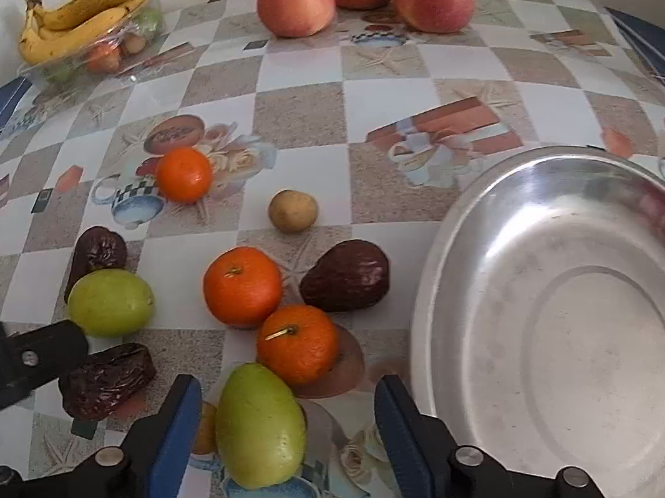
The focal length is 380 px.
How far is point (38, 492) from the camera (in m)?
0.07
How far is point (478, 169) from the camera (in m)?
0.21
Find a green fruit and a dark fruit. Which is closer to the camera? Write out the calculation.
Green fruit: at (260, 417), depth: about 14.6 cm
Dark fruit: at (93, 389), depth: about 17.4 cm
Compare the depths: 14.6 < 17.4
Answer: green fruit
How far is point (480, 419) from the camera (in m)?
0.16
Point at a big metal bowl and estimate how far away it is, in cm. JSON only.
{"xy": [579, 328], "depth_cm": 16.1}
